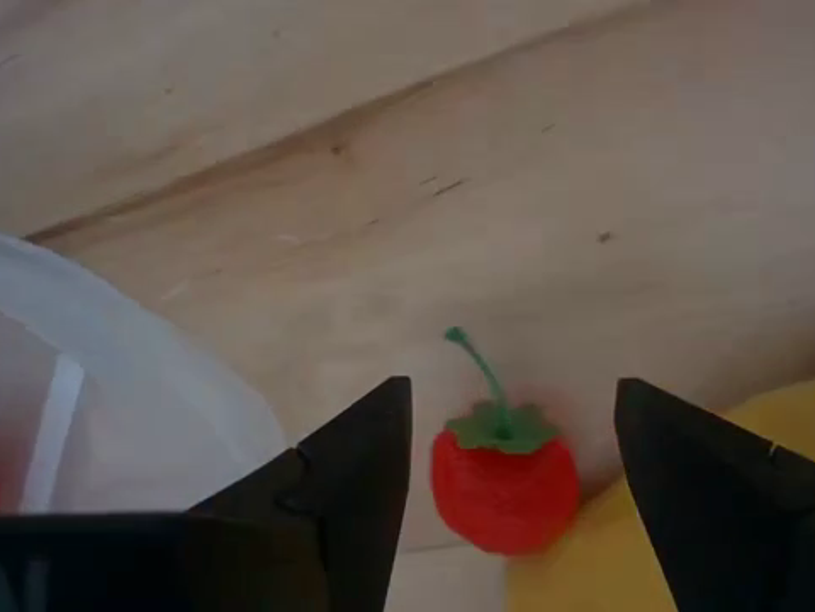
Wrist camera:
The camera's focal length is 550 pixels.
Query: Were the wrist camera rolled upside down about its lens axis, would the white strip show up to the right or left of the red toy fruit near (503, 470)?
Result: right
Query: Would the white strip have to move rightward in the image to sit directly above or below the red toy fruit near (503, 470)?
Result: yes
